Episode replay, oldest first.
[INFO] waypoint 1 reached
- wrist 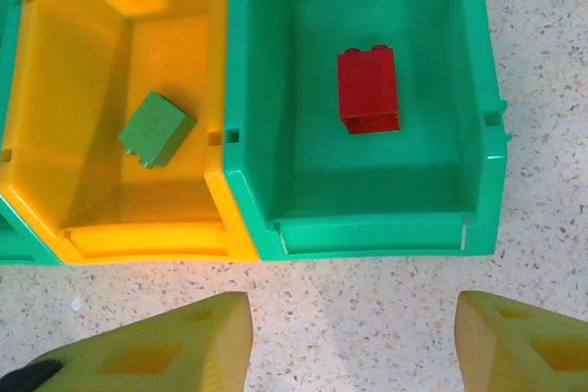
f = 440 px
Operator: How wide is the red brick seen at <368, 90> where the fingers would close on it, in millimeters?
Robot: ~31 mm
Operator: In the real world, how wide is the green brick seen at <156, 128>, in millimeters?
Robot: ~35 mm
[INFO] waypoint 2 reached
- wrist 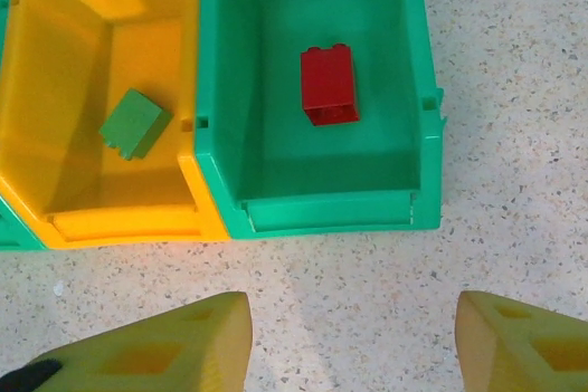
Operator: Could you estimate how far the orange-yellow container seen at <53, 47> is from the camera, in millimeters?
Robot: ~277 mm
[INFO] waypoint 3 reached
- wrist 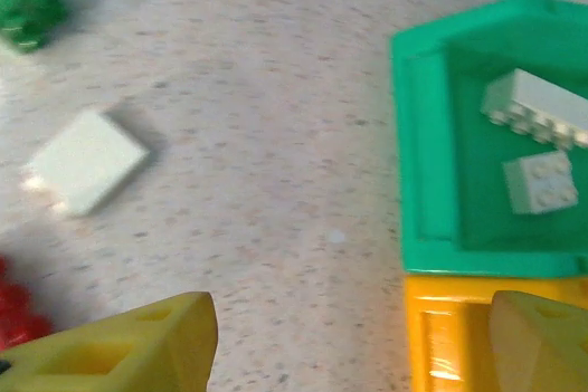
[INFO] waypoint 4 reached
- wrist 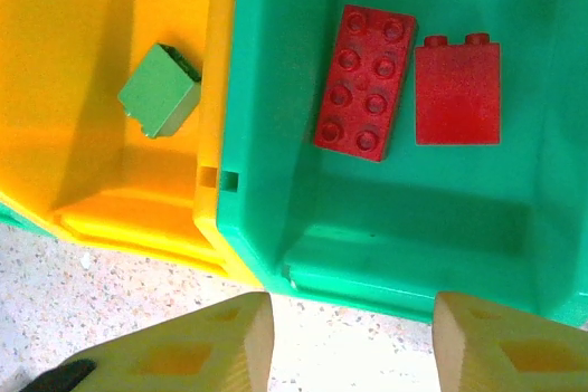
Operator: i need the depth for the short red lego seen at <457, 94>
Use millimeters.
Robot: ~167 mm
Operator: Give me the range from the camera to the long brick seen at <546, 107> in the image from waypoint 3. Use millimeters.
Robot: ~240 mm
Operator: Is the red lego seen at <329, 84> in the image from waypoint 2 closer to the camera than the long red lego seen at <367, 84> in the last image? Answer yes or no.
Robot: no
